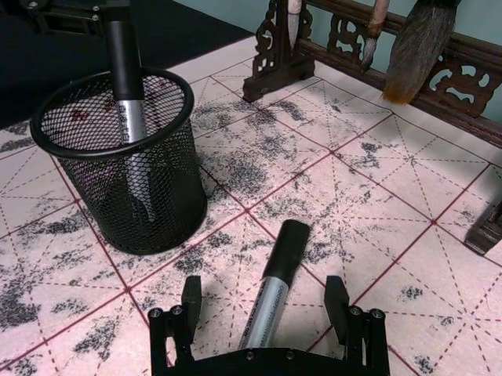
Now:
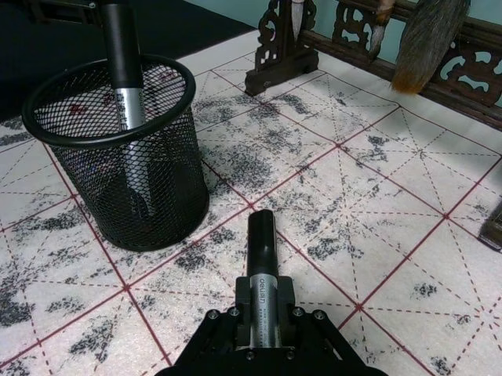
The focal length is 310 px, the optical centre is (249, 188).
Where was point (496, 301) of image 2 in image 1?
[478, 303]
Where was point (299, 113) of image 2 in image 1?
[295, 119]
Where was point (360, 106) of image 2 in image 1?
[354, 113]
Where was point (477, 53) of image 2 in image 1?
[463, 67]
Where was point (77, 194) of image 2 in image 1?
[80, 199]
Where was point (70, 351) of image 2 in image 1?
[74, 349]
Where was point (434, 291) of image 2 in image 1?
[420, 293]
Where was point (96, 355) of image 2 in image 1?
[99, 353]
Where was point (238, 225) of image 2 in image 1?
[234, 230]
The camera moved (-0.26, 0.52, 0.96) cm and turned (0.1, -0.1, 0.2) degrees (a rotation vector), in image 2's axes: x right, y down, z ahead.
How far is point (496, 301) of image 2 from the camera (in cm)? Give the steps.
In image 1: (478, 303)
Lens distortion: small
Without the rotation = (478, 303) rotated by (-0.1, 0.1, -0.2) degrees = (479, 303)
Disparity in x = 479 − 496 = -17 px
Pixels from centre = 479 − 249 = 230 px
Depth = (focal length × move right − pixels from centre × move ahead) / disparity = (310 × (-0.26) − 230 × 0.96) / (-17) = (-80.6 − 220.8) / (-17) = -301.4 / (-17) = 17.7 cm
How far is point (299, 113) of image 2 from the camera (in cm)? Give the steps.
In image 1: (295, 119)
Lens distortion: small
Without the rotation = (295, 119) rotated by (-0.1, 0.1, -0.2) degrees = (295, 119)
Disparity in y = 119 − 113 = 6 px, too small to triangulate
Depth ≈ 31.4 cm
